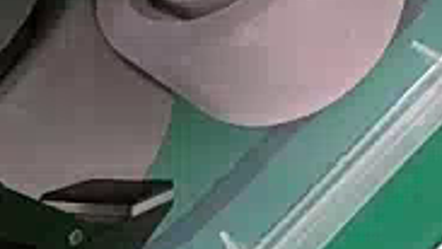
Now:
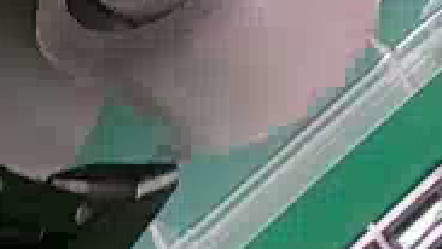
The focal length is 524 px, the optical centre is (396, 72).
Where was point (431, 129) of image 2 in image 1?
out of view
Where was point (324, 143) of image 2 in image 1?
[383, 151]
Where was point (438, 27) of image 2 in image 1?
out of view
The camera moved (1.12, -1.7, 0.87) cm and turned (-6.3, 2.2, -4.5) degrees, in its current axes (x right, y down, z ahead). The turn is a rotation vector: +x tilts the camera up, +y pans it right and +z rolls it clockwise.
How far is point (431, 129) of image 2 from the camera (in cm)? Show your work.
In image 1: out of view, so can't triangulate
Depth by eye ≈ 46.1 cm
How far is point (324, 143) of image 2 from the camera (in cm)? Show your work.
In image 1: (383, 151)
Lens distortion: small
With the camera's turn undone = (383, 151) rotated by (6.3, -2.2, 4.5) degrees = (359, 91)
Shift in y = 91 - 143 = -52 px
Pixels from centre = 91 - 72 = 19 px
Depth = (focal length · move down - pixels from centre · move ahead) / shift = (524 · (-1.7) - 19 · 0.87) / (-52) = (-890.8 - 16.53) / (-52) = -907.33 / (-52) = 17.4 cm
